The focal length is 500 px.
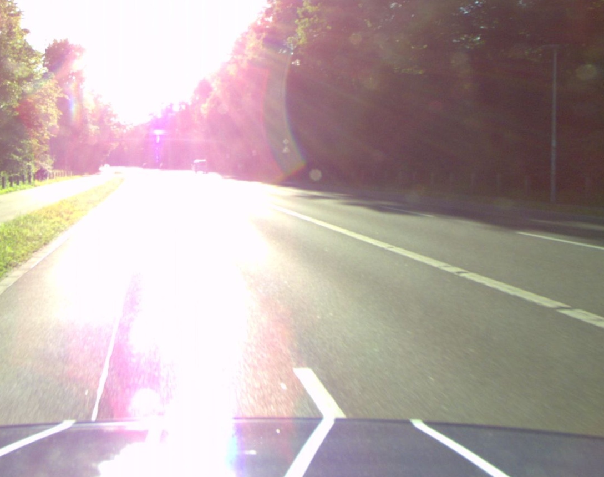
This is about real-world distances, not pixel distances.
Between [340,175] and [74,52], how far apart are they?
4716 centimetres

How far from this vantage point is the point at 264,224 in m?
13.6

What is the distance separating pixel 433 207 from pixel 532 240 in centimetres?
673

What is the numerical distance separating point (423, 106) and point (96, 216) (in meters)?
21.2

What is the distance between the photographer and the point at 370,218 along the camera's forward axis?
49.6 ft

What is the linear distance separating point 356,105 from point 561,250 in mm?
38161

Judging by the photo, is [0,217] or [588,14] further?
[588,14]

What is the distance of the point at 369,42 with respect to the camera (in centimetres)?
2698

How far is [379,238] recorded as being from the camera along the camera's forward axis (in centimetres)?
1157

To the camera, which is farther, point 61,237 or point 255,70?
point 255,70

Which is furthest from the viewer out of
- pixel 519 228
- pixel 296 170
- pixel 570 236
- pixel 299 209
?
pixel 296 170

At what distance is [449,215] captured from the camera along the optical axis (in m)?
16.0

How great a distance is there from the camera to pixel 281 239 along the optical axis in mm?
11051

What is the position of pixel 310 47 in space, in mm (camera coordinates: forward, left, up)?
(31092, -374, 11673)

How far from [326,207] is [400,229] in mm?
5684

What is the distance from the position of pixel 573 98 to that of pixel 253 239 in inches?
677

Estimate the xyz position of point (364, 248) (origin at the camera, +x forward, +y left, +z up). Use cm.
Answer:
(1015, -99, -14)

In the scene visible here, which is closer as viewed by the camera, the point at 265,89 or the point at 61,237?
the point at 61,237

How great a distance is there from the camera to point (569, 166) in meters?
23.6

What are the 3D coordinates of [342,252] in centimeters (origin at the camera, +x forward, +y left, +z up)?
(989, -59, -20)

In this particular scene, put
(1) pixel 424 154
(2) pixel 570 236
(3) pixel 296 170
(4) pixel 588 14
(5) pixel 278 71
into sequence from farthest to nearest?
(3) pixel 296 170, (5) pixel 278 71, (1) pixel 424 154, (4) pixel 588 14, (2) pixel 570 236

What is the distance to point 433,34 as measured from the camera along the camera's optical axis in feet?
70.8

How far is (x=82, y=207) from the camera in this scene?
17123 mm
